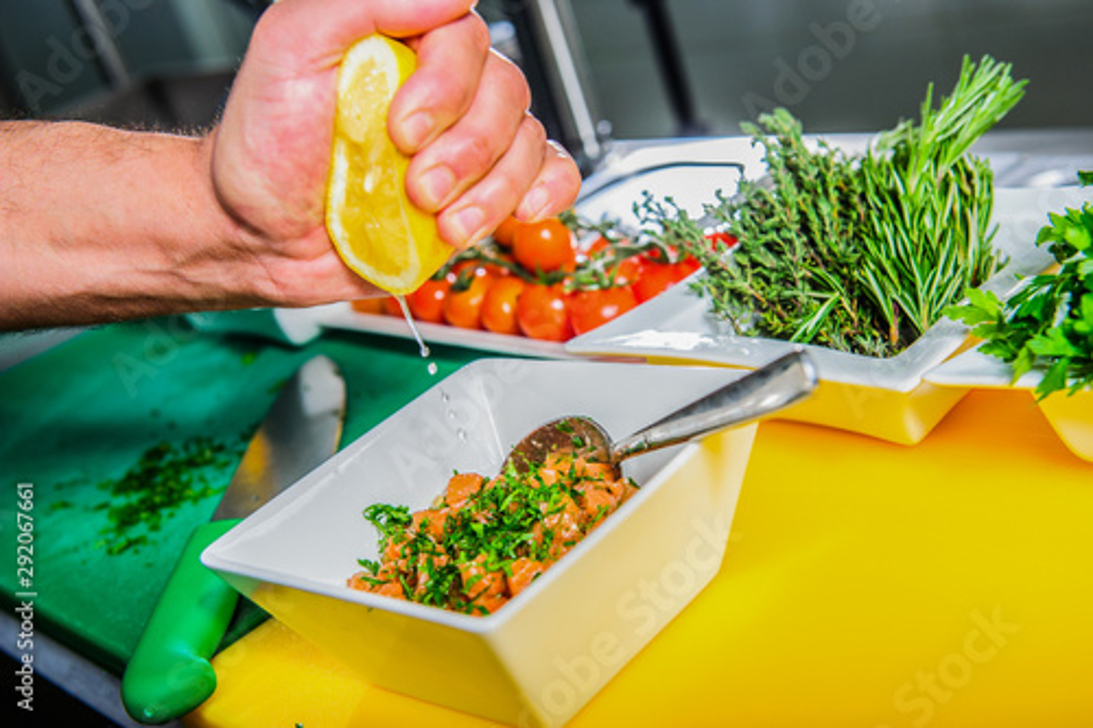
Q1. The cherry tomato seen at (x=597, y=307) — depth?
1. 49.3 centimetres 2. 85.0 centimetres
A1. 2

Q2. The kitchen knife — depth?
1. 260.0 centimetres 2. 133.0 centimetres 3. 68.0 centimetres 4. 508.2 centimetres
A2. 3

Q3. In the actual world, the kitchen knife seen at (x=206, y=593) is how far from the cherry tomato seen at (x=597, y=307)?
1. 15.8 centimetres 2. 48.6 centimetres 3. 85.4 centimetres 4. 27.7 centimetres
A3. 4

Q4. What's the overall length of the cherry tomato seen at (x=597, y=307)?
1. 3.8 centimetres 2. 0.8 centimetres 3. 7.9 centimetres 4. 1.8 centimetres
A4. 1

